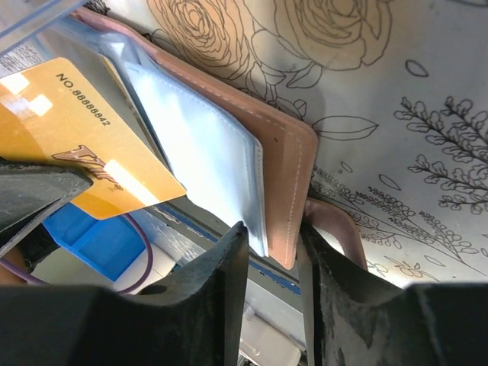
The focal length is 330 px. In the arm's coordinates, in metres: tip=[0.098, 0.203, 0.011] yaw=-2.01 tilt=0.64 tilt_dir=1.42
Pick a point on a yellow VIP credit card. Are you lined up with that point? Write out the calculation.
Yellow VIP credit card: pixel (36, 116)
Where the gripper would land if lowered vertically: (272, 227)
Gap right in the image ≈ -0.085 m
Gap up in the image ≈ 0.047 m
Image right, in the arm's axes = (cos(yaw), sin(yaw)) = (cos(-2.01), sin(-2.01)) = (-0.425, -0.905)
Image up, in the arm's axes = (-sin(yaw), cos(yaw)) = (0.905, -0.425)
Move = gap right × image right + gap up × image up = -0.085 × (-0.425, -0.905) + 0.047 × (0.905, -0.425) = (0.079, 0.057) m
New position = tip + move = (0.098, 0.203) + (0.079, 0.057) = (0.177, 0.260) m
Length of the move = √(0.079² + 0.057²) = 0.097 m
Lined up (within 0.02 m)? 0.097 ≥ 0.02, so no
